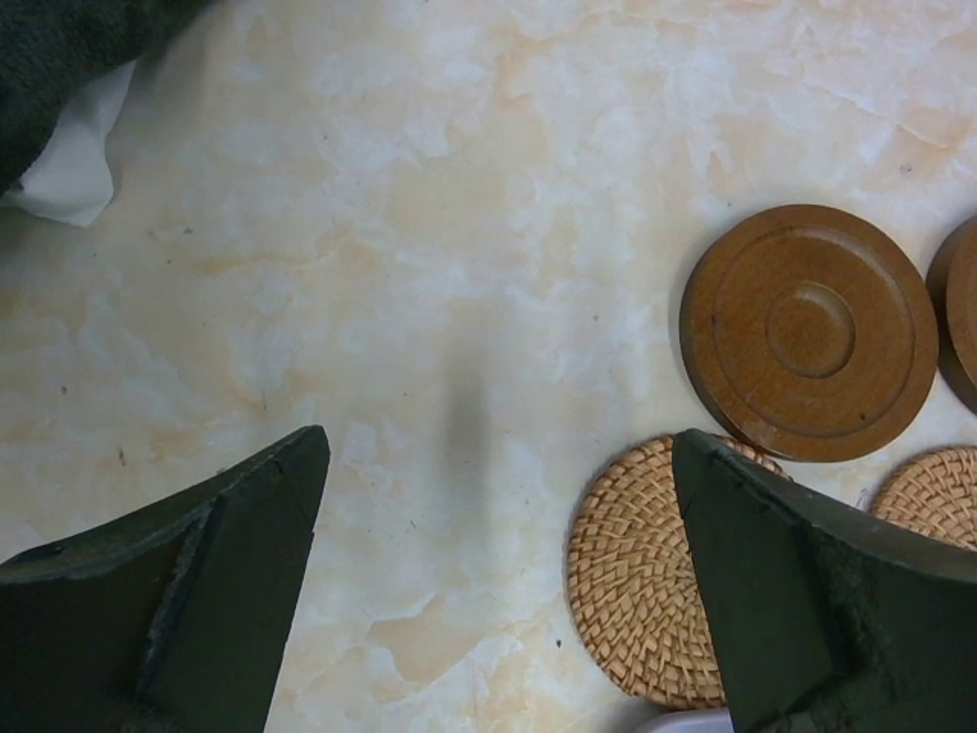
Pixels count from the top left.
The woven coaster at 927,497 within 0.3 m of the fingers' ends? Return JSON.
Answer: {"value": true}
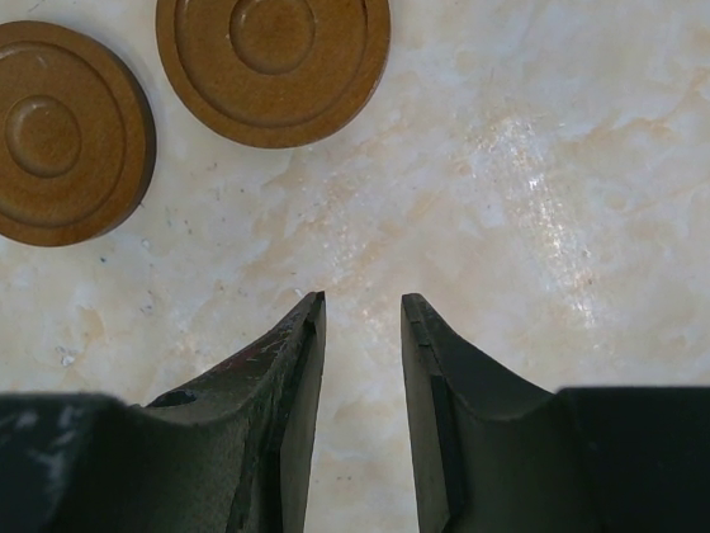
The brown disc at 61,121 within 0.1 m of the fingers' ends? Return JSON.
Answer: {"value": false}
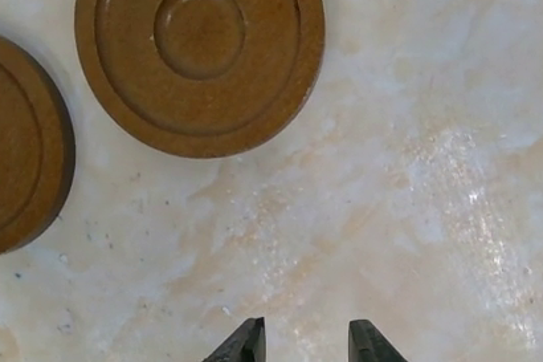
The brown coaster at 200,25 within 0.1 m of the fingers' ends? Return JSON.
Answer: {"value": false}
